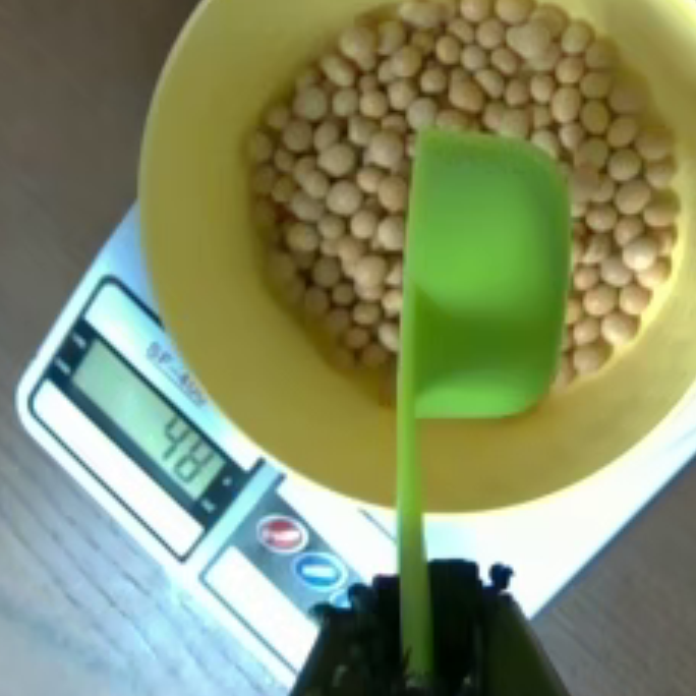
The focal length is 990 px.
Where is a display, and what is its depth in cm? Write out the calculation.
Location: (154, 428)
Edge pixels: (82, 362), (212, 482)
Span in pixels = sqrt((212 - 82)^2 + (482 - 362)^2) = 177 px
Actual span: about 5.2 cm
Distance from the camera = focal length * actual span / span in pixels = 990 * 5.2 / 177 = 29.1 cm
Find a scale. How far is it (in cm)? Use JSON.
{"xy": [264, 544], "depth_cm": 27.6}
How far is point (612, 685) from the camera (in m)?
0.272
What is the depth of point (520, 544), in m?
0.252
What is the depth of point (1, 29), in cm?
30.2
